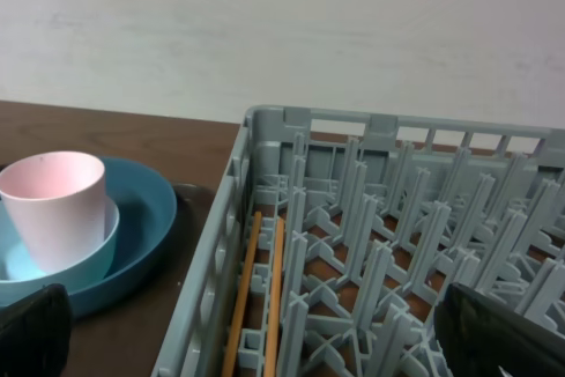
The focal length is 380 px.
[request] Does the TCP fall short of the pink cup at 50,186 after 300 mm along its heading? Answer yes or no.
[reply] no
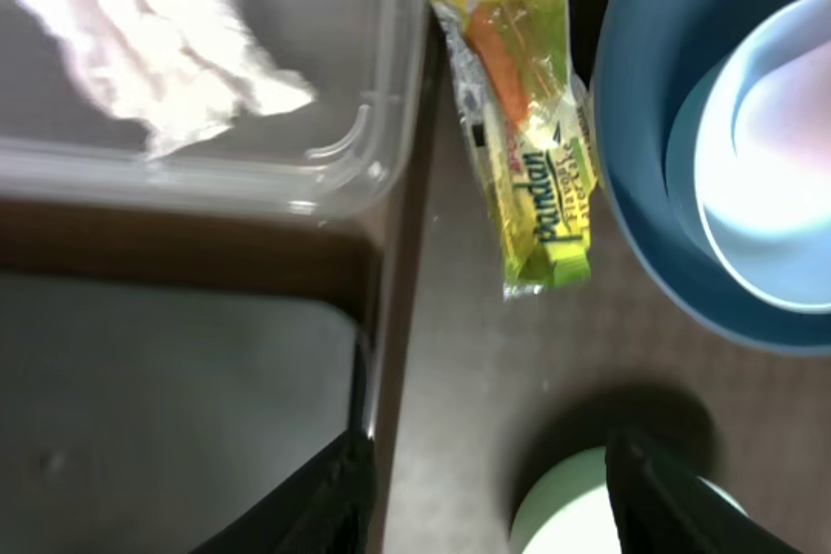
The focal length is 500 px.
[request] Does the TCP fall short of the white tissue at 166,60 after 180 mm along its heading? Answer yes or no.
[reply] no
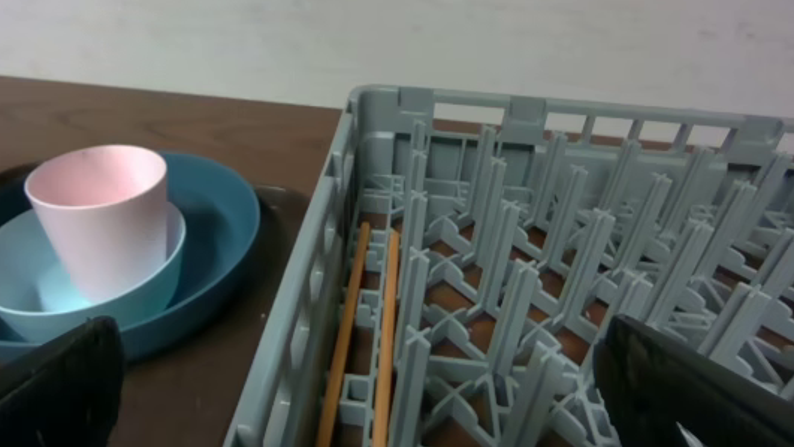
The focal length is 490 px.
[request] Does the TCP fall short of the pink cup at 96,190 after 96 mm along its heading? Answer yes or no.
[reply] yes
